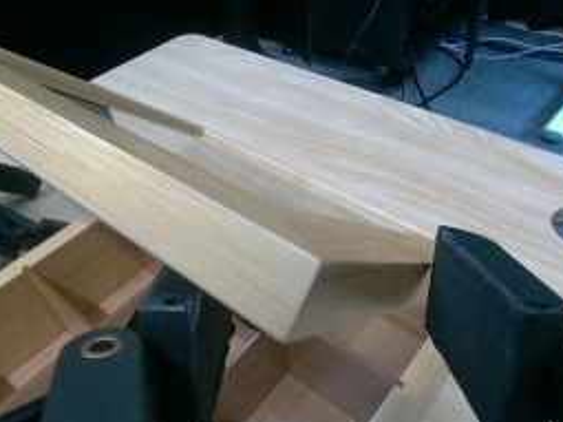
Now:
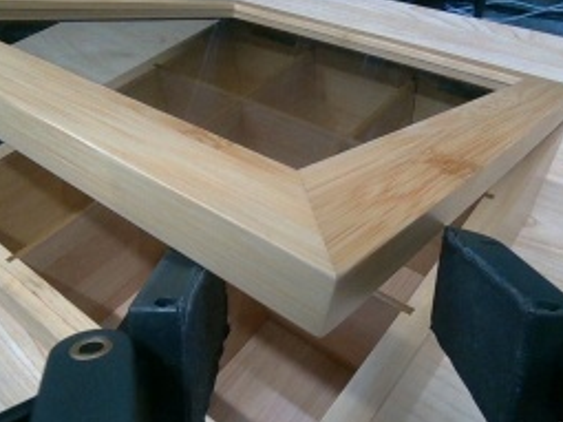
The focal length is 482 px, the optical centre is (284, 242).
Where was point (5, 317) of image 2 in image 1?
out of view
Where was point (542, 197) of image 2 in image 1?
hidden
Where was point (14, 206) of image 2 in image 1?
out of view
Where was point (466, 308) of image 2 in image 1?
on the gripper
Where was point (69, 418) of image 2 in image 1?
on the gripper
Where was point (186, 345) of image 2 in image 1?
on the gripper
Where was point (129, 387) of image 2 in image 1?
on the gripper
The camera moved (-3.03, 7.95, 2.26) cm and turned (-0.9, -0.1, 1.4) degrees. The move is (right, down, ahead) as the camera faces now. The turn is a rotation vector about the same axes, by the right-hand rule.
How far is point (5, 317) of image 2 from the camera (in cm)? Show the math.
Match in image 1: out of view, so can't triangulate
Depth ~ 26.6 cm
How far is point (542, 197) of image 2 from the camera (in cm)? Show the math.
Match in image 1: hidden, so can't triangulate
Depth ~ 30.0 cm
